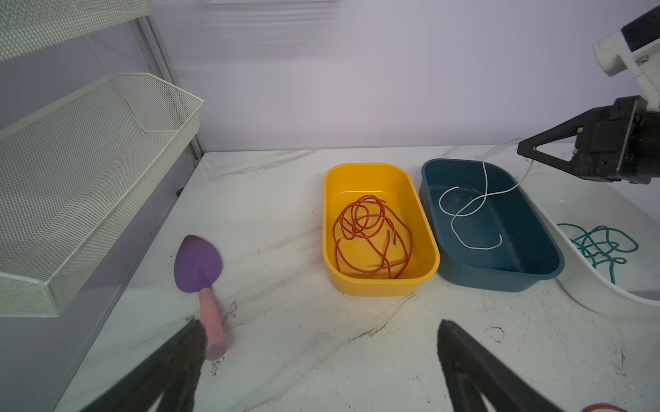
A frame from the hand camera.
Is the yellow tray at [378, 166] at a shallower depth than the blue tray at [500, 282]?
No
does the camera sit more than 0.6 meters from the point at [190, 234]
No
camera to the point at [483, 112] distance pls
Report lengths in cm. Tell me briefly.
The depth of the point at [483, 112] is 59.8 centimeters.
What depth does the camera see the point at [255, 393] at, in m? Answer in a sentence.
From the viewpoint of this photo, the point at [255, 393] is 0.275 meters away.
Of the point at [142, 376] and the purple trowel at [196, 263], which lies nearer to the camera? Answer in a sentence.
In the depth comparison of the point at [142, 376] and the purple trowel at [196, 263], the closer one is the point at [142, 376].
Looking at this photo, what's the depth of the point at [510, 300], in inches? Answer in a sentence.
Relative to the camera, the point at [510, 300] sits at a depth of 13.5 inches.
